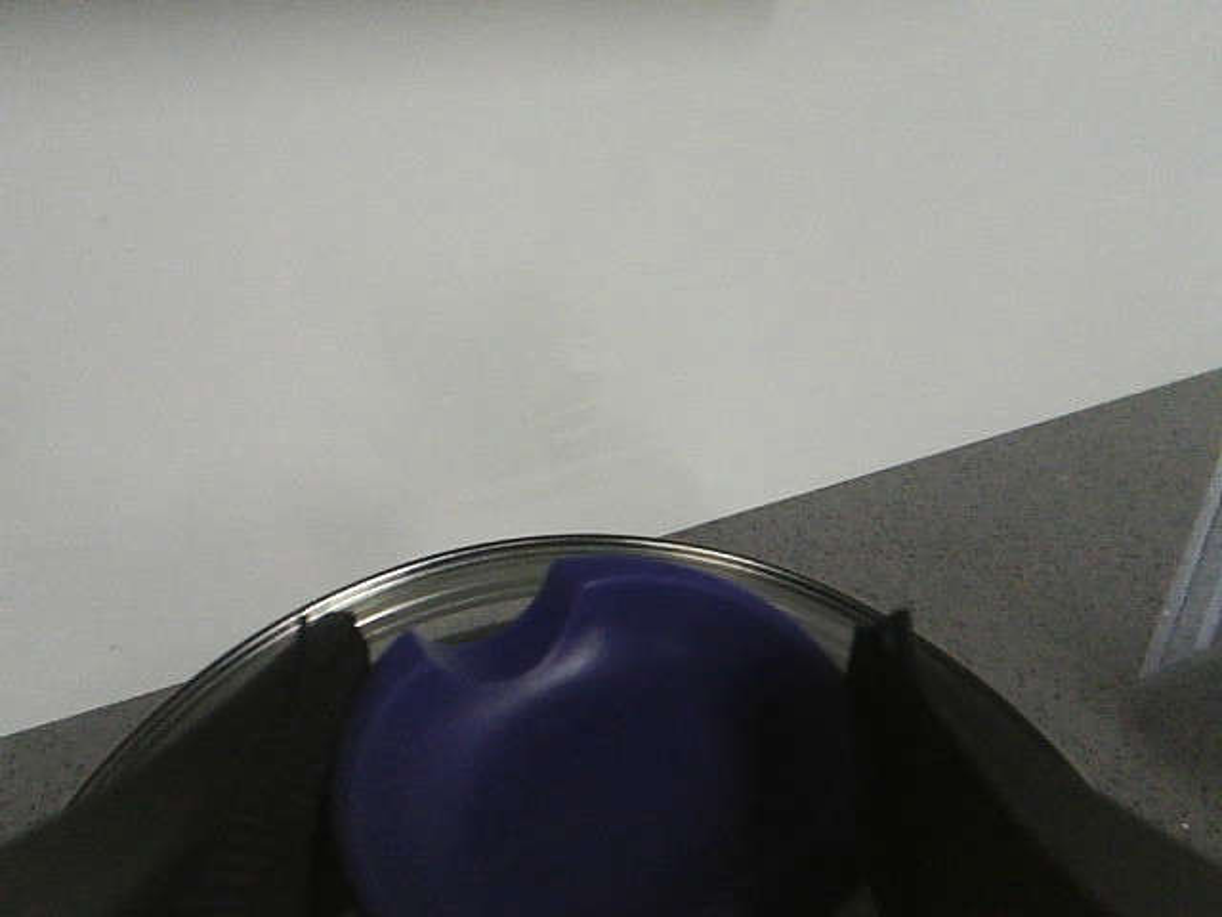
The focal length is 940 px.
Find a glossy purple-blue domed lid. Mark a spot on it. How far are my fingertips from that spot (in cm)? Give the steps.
Where the fingertips would meet: pixel (609, 688), depth: about 11.6 cm
Glossy purple-blue domed lid: pixel (634, 753), depth: about 10.3 cm
Forward = object depth - fingertip depth = 10.3 - 11.6 = -1.3 cm
Right of the fingertips: about 0.3 cm
Down from the fingertips: about 0.3 cm
Total distance = sqrt(forward^2 + right^2 + down^2) = sqrt((-1.3)^2 + 0.3^2 + 0.3^2) = 1.4 cm
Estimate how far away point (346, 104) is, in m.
0.315
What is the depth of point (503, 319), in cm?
37.4
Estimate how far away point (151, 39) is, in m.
0.284
